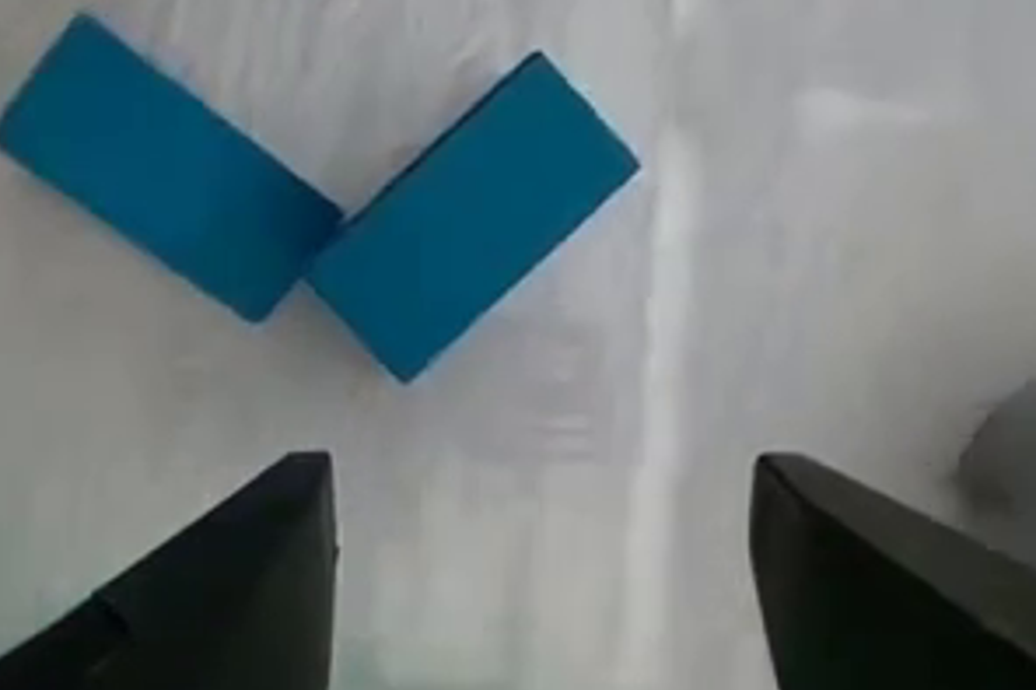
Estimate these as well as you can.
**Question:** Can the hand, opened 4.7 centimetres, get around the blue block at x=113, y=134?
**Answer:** yes

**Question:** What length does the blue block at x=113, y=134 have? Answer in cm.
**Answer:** 6.5 centimetres

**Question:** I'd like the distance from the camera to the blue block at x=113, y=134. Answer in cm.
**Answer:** 21.8 centimetres

